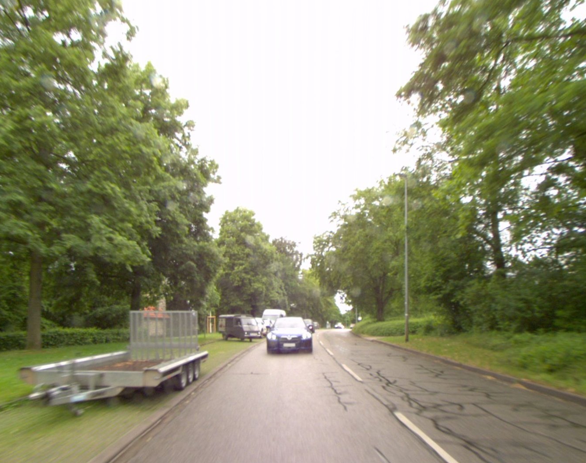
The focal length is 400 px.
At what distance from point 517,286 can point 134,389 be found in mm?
13115

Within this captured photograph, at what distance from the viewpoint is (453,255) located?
19.0 meters

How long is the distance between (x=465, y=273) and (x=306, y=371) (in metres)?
11.6

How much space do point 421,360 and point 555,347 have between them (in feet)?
16.6

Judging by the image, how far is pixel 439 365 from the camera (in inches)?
502

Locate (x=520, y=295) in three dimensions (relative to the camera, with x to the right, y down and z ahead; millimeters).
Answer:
(7906, 2258, 14024)

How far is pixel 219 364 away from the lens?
12.6 m

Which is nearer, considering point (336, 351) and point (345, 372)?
point (345, 372)

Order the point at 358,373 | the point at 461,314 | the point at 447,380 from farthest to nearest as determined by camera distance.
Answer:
the point at 461,314 > the point at 358,373 > the point at 447,380

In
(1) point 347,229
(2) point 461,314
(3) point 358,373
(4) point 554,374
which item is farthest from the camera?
(1) point 347,229

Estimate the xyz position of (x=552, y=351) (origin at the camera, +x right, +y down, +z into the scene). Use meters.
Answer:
(6.17, 2.85, 9.34)

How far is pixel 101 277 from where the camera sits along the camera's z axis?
22.3 meters

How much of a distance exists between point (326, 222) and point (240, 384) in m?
30.0

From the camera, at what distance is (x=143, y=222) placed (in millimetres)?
15338

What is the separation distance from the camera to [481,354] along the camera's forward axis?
12.8m

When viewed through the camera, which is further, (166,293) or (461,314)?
(166,293)

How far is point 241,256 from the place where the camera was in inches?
1896

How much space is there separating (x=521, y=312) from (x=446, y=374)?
16.6ft

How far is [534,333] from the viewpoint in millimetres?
13989

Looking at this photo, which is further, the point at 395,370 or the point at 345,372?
the point at 395,370

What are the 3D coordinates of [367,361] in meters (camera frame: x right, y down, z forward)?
(2.57, 4.43, 13.34)

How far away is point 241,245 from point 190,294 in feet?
89.1

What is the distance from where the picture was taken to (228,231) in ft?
164
